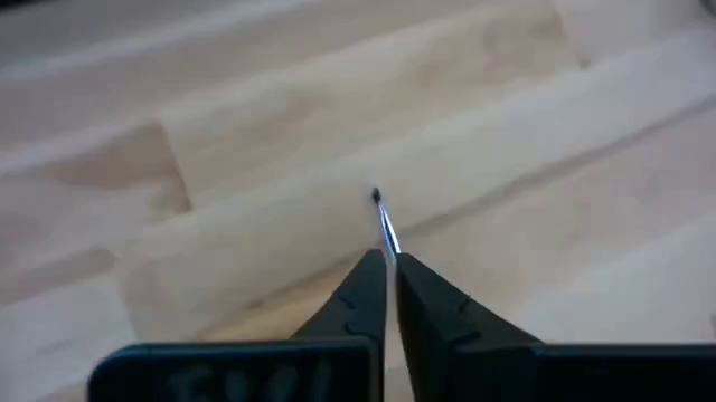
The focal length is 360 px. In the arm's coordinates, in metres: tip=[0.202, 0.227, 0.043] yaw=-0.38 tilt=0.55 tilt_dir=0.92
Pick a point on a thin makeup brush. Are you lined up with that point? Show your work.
Thin makeup brush: pixel (384, 223)
Going straight down, the gripper lands at: (371, 268)
Gap right in the picture ≈ 0.005 m
Gap up in the picture ≈ 0.018 m
Picture right, in the arm's axes = (cos(yaw), sin(yaw)) = (cos(-0.38), sin(-0.38)) = (0.929, -0.371)
Picture up, in the arm's axes = (-sin(yaw), cos(yaw)) = (0.371, 0.929)
Move = gap right × picture right + gap up × picture up = 0.005 × (0.929, -0.371) + 0.018 × (0.371, 0.929) = (0.011, 0.015) m
New position = tip + move = (0.202, 0.227) + (0.011, 0.015) = (0.213, 0.242) m
Distance to move = √(0.011² + 0.015²) = 0.019 m
Lined up (within 0.02 m)? 0.019 < 0.02, so yes
